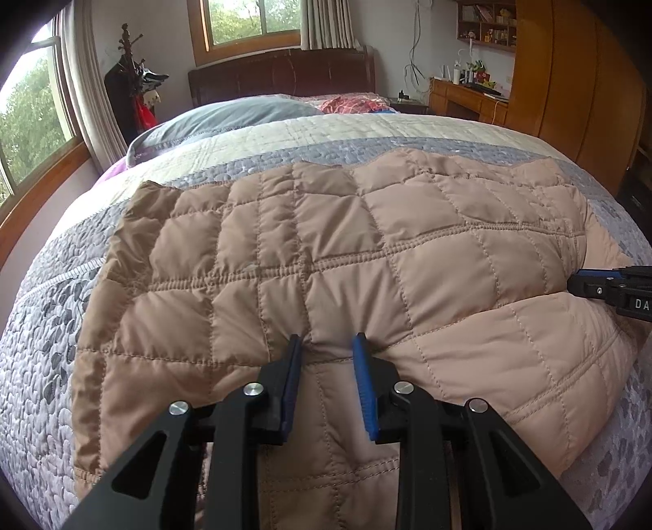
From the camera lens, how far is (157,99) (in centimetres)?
132.5

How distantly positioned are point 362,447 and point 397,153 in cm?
22.1

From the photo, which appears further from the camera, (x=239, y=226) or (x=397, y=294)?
(x=239, y=226)

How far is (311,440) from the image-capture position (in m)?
0.091

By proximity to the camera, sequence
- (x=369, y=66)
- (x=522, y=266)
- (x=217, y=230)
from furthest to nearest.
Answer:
(x=369, y=66) > (x=217, y=230) > (x=522, y=266)

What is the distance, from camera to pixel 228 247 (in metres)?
0.142

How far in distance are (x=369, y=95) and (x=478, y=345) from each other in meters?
2.499

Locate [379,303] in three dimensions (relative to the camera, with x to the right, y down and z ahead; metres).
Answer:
(0.028, 0.013, 0.125)

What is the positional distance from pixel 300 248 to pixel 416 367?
8.9cm

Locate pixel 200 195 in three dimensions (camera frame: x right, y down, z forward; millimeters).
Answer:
(-101, -66, 175)

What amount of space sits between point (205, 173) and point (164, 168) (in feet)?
0.490

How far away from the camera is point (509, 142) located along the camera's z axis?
39.1cm

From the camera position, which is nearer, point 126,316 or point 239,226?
point 126,316

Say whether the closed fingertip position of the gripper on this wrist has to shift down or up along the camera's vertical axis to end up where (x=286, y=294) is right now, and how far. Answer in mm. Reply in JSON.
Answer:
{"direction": "up", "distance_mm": 26}

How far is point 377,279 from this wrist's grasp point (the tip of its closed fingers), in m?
0.044

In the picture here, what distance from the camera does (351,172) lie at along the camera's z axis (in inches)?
7.57

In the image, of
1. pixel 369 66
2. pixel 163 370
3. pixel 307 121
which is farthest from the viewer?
pixel 369 66

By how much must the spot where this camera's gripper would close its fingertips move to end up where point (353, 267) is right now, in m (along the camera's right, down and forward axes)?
(0.015, -0.040, 0.005)

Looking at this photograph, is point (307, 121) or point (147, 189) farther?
point (307, 121)

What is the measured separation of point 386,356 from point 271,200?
12.5 cm

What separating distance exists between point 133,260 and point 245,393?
0.121 metres

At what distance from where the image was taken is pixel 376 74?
6.306ft

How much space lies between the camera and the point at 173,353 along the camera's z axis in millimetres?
102

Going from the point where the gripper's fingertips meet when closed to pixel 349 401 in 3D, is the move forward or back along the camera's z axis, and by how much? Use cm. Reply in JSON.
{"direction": "back", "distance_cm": 2.7}

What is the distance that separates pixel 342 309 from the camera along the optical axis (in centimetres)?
12.5

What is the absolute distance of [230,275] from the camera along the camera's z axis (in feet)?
0.435

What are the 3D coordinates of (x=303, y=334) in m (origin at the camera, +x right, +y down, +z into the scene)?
(-0.011, 0.028, 0.120)
